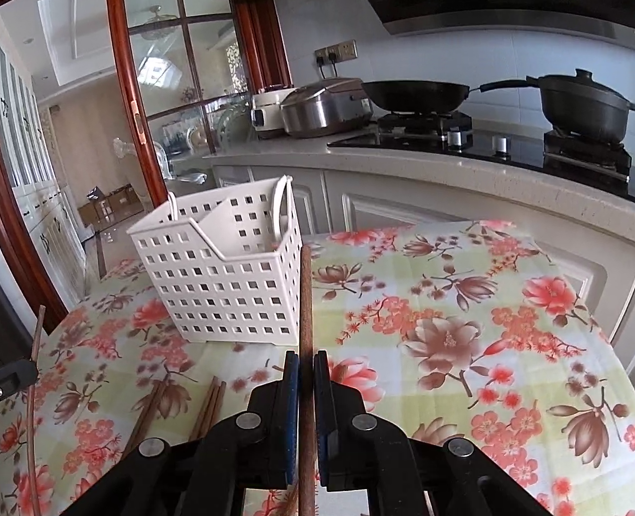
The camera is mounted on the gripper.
| camera distance the surface at <206, 339> minus the basket @ <222, 276> | 54 millimetres |
| camera proximity the surface at <171, 225> vs the surface at <366, 446> | the surface at <366, 446> |
| the basket @ <222, 276> ↔ the surface at <426, 431> distance | 213 millimetres |
| the surface at <465, 269> depth | 369 millimetres |
| more distant: the surface at <267, 434> or the surface at <426, 431> | the surface at <426, 431> |
| the surface at <183, 261> range from camera | 262 millimetres |
